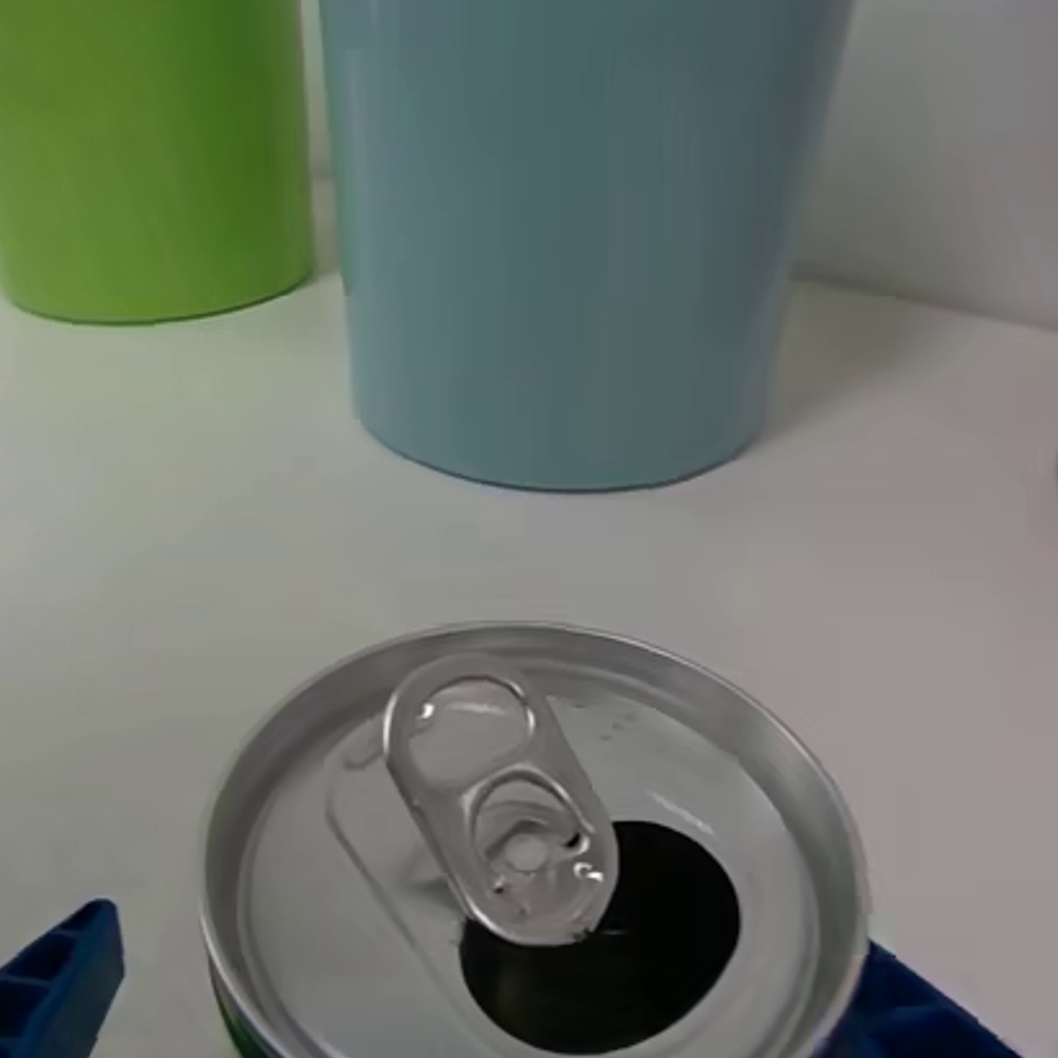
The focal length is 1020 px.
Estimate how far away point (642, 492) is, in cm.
32.3
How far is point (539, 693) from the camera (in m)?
0.09
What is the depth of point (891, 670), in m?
0.25
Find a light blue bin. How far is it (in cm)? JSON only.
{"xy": [572, 124], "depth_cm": 25.7}
